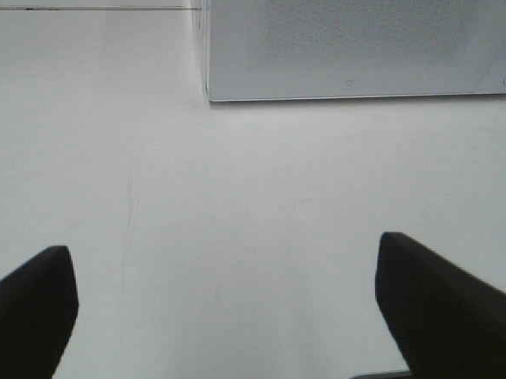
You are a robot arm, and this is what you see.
### hmm, the microwave at pixel (351, 38)... left of my hand or right? Reply in plain English.
That's right.

### how far is the microwave at pixel (351, 38) in front of gripper along the direction its pointing
Answer in metres. A rough figure will do. Reply in plain English.
About 0.40m.

### Check the wrist cam and decide if the hand goes up or down to aim at the microwave at pixel (351, 38). Reply in plain English.
Go up to aim at the microwave at pixel (351, 38).

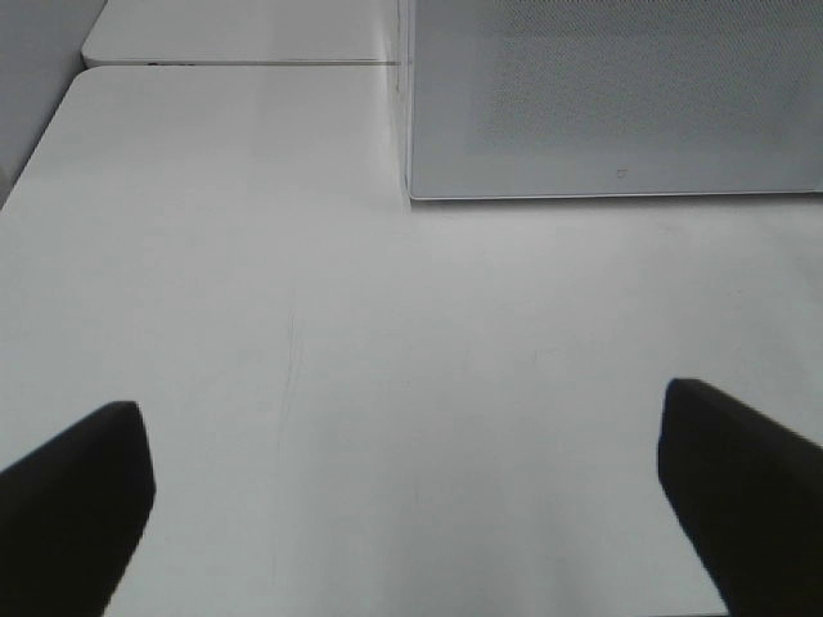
### hmm, the microwave at pixel (605, 104)... left of my hand or right? Reply in plain English.
That's right.

### how far is the microwave at pixel (605, 104) in front of gripper along the direction its pointing
Answer in metres. A rough figure will do. Reply in plain English.
About 0.38m.

### Check the wrist cam and decide if the hand goes up or down to aim at the microwave at pixel (605, 104). Reply in plain English.
Go up to aim at the microwave at pixel (605, 104).

